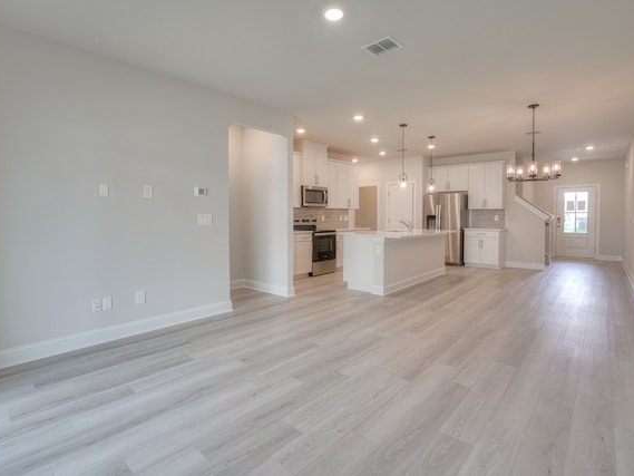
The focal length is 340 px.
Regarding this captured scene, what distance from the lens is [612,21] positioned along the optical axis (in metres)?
2.73

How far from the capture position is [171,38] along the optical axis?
2.92 m

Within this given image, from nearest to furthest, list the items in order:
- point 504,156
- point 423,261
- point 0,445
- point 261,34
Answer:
point 0,445, point 261,34, point 423,261, point 504,156

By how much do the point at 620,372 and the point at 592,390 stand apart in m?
0.52

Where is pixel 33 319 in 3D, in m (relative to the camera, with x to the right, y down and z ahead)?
(-2.48, 0.71, 2.88)

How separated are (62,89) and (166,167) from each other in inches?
43.3

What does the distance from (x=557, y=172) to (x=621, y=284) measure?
8.12ft

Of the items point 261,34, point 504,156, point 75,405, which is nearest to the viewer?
point 75,405

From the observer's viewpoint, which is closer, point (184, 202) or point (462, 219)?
point (184, 202)

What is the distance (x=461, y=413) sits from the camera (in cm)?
217

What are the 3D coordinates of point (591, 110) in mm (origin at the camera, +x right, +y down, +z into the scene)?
(3953, -1836, 5000)

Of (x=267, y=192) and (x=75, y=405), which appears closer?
(x=75, y=405)

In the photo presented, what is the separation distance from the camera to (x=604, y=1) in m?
2.47

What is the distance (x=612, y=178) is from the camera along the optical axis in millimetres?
9401

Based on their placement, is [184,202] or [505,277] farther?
[505,277]

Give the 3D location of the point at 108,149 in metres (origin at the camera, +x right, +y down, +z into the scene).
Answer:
(-2.05, -0.87, 3.26)

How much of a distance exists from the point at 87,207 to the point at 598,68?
17.4 ft

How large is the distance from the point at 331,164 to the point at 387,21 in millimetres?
4814

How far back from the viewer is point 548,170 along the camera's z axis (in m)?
5.76

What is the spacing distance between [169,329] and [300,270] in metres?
3.21

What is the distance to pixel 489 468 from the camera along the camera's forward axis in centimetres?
169

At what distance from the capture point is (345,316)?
4.22 metres

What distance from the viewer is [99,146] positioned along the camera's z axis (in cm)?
321
